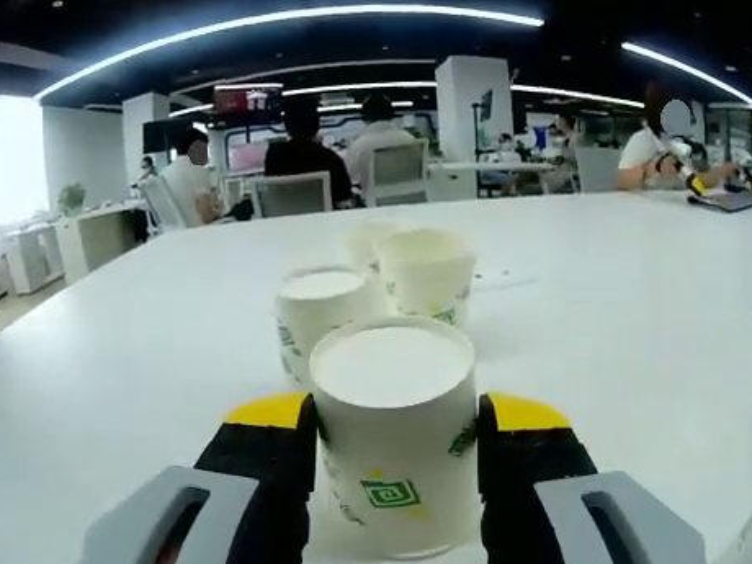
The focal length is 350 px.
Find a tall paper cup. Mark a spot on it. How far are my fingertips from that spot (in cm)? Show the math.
Where the fingertips would meet: pixel (395, 374), depth ≈ 12.4 cm
Tall paper cup: pixel (319, 299), depth ≈ 15.9 cm
Forward = object depth − fingertip depth = 15.9 − 12.4 = 3.5 cm
Right of the fingertips ≈ -3.7 cm
Down from the fingertips ≈ -2.3 cm
Distance = √(forward² + right² + down²) = √(3.5² + (-3.7)² + (-2.3)²) = 5.6 cm
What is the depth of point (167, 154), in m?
3.225
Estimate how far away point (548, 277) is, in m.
0.380
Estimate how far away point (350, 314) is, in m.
0.167
